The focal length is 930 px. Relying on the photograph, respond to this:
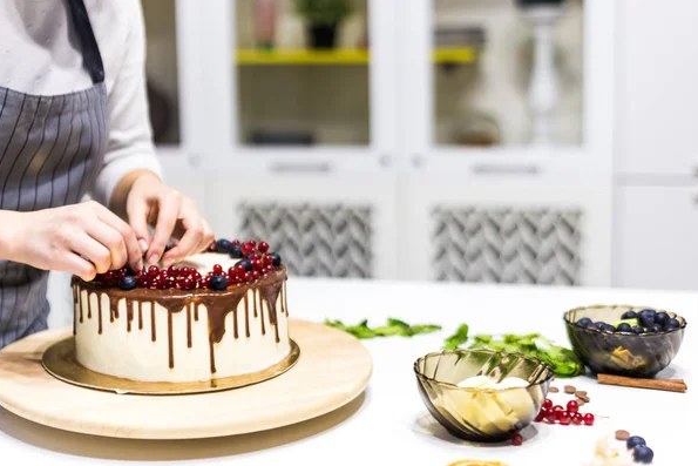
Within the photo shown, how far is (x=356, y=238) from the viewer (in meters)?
3.04

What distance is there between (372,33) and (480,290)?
5.08 ft

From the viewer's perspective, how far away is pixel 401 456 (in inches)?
35.9

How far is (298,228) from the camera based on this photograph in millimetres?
3078

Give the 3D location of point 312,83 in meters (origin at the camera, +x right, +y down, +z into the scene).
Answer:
(-0.12, -0.51, 3.18)

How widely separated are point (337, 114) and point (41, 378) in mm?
2127

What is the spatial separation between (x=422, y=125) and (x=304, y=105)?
1.58ft

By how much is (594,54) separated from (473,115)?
0.45m

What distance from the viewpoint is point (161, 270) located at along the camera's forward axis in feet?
3.66

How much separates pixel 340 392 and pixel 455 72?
2.17 m

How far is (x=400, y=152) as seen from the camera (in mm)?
2968

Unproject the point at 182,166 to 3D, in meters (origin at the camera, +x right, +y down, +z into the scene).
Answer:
(-0.56, -0.22, 3.12)

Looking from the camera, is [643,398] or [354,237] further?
[354,237]

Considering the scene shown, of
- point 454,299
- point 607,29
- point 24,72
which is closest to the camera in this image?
point 24,72

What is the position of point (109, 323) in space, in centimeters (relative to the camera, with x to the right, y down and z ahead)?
(-28, 11, 110)

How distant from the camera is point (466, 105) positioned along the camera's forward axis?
120 inches

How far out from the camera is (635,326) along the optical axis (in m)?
1.11

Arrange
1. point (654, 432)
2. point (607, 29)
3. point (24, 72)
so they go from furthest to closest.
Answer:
point (607, 29) > point (24, 72) > point (654, 432)

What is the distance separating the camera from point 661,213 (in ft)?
9.19

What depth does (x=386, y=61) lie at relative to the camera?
2945 millimetres

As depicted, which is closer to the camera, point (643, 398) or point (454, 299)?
point (643, 398)

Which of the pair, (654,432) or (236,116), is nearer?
(654,432)

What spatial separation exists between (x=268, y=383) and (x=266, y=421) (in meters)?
0.12
